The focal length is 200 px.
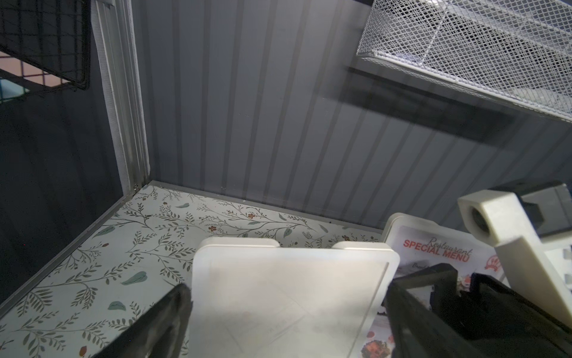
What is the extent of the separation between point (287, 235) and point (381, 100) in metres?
0.337

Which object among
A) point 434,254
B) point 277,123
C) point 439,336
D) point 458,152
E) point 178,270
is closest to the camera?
point 439,336

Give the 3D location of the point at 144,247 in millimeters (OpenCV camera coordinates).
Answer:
(-247, 113, 349)

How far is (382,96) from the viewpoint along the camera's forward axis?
16.29 inches

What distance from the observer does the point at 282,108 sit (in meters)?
0.426

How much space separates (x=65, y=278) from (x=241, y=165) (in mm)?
333

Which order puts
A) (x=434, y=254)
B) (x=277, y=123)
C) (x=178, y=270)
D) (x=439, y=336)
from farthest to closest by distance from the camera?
(x=277, y=123), (x=178, y=270), (x=434, y=254), (x=439, y=336)

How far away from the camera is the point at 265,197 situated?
537 millimetres

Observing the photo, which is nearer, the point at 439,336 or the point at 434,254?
the point at 439,336

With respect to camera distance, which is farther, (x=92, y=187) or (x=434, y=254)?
(x=92, y=187)

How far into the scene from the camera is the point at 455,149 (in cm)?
46.7

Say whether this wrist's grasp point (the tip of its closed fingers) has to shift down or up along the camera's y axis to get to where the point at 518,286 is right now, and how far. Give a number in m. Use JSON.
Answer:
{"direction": "down", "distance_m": 0.020}

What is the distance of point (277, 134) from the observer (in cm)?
45.3

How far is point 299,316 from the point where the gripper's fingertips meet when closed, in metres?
0.074

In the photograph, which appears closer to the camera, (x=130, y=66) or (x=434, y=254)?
(x=434, y=254)

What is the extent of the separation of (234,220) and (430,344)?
0.416 m

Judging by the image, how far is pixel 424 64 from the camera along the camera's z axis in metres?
0.269

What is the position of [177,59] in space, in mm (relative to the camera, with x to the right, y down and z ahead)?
(-208, -213, 382)

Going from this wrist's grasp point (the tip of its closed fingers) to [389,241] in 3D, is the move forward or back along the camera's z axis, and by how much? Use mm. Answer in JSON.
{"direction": "forward", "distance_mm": 132}

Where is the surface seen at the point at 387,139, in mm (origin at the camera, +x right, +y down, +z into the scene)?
(232, -83, 458)

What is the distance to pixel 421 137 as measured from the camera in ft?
1.490

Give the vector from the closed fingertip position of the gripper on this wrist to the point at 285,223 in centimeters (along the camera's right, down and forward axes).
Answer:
(0.0, 4.9, 38.4)

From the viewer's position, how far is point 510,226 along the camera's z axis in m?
0.119

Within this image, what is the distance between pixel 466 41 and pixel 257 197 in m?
0.471

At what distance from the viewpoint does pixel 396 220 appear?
0.222m

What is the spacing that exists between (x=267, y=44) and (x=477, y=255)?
42.5cm

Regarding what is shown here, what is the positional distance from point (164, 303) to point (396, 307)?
0.096 metres
